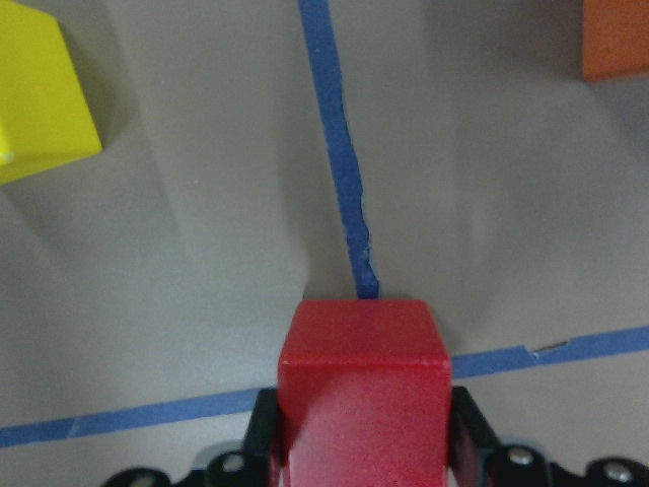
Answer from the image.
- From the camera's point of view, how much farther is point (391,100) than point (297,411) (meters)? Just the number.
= 0.029
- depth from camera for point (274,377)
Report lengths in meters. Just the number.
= 0.193
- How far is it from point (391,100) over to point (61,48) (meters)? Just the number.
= 0.115
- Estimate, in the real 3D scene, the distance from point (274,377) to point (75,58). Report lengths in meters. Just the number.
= 0.141
